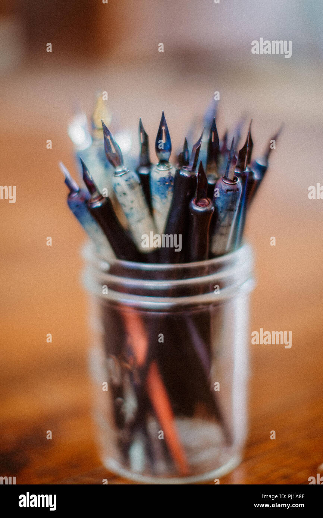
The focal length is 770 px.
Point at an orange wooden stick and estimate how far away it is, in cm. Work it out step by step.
Position in the image: (155, 389)
Edge pixels: (129, 311), (185, 474)
Size in pixels = sqrt((185 - 129)^2 + (474 - 311)^2) = 172 px
True size ≈ 8.6 cm
Depth = focal length * true size / size in pixels = 770 * 8.6 / 172 = 38.5 cm
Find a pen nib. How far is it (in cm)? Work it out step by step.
Position in the image: (213, 148)
Edge pixels: (211, 169), (215, 118)
Size in pixels = sqrt((215 - 211)^2 + (169 - 118)^2) = 51 px
True size ≈ 2.5 cm
Depth = focal length * true size / size in pixels = 770 * 2.5 / 51 = 37.7 cm
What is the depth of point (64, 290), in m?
0.484
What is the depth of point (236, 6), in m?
0.415
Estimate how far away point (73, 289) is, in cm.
48.7
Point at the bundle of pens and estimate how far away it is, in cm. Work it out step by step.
Position in the image: (159, 241)
Edge pixels: (162, 471), (164, 117)
Size in pixels = sqrt((164 - 162)^2 + (471 - 117)^2) = 354 px
True size ≈ 17.4 cm
Depth = focal length * true size / size in pixels = 770 * 17.4 / 354 = 37.8 cm
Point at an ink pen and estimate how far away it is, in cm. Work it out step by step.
Position in the image: (181, 206)
Edge pixels: (169, 262), (203, 131)
Size in pixels = sqrt((203 - 169)^2 + (262 - 131)^2) = 135 px
True size ≈ 6.3 cm
Depth = focal length * true size / size in pixels = 770 * 6.3 / 135 = 35.9 cm
